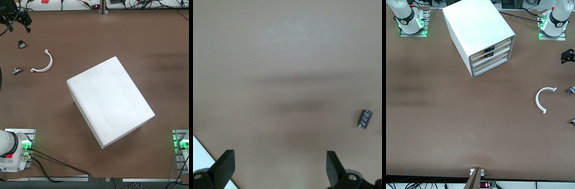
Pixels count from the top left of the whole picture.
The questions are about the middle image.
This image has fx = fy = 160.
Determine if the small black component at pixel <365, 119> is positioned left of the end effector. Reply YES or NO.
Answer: NO
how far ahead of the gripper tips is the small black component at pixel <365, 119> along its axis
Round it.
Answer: Roughly 36cm ahead of the tips.
